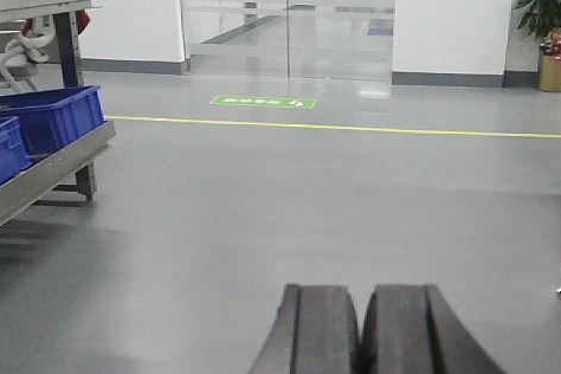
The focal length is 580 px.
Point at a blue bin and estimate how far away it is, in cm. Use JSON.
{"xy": [4, 158], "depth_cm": 175.4}
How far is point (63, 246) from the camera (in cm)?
210.9
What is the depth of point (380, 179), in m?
2.84
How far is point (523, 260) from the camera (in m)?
2.10
